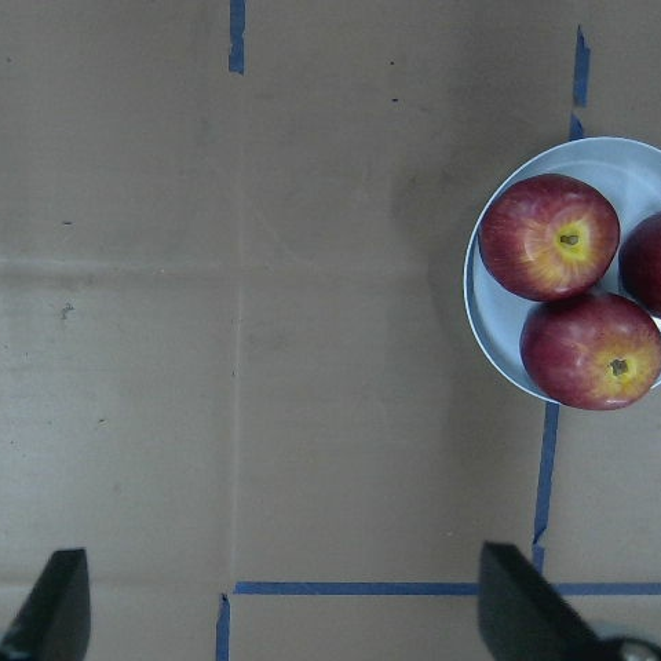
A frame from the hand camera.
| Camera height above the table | 18 inches |
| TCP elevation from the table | 12 inches |
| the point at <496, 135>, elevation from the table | 0 inches |
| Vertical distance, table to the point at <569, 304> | 2 inches |
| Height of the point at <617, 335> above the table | 3 inches |
